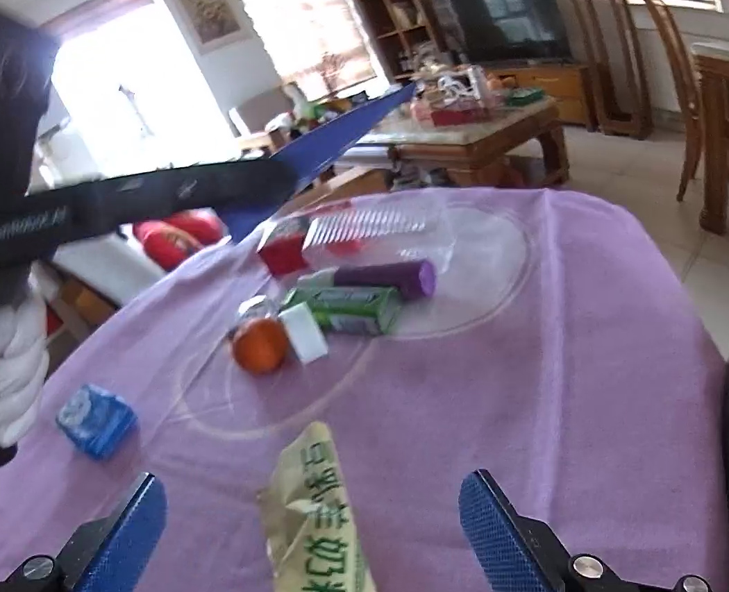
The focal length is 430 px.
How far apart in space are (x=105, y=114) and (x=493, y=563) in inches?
139.62

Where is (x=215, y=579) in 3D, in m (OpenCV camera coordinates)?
(-0.067, 0.130, 0.159)

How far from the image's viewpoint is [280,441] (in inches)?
8.85

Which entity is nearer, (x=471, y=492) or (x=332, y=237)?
(x=471, y=492)

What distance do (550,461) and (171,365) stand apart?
300 mm

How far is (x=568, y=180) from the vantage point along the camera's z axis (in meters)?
2.02

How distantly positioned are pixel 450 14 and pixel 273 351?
12.606ft

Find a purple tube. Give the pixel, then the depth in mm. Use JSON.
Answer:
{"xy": [389, 273], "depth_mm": 300}

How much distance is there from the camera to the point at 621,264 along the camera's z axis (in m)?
0.26

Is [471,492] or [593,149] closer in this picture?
[471,492]

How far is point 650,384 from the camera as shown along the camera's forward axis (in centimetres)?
16.8

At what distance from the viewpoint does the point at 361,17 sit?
3578 mm

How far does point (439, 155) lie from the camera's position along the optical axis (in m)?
1.72

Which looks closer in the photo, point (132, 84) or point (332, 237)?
point (332, 237)

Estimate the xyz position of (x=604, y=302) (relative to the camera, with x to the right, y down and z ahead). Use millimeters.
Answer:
(141, -2, 225)

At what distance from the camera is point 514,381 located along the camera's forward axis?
0.667 feet

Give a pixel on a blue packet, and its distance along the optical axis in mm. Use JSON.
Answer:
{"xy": [96, 419], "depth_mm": 258}

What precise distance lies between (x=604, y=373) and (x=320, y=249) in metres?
0.27

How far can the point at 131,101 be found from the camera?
2.73 metres

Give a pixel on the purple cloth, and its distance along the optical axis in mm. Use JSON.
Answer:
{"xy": [547, 391], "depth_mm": 189}

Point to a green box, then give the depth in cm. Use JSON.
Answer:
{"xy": [349, 312], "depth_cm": 28.6}
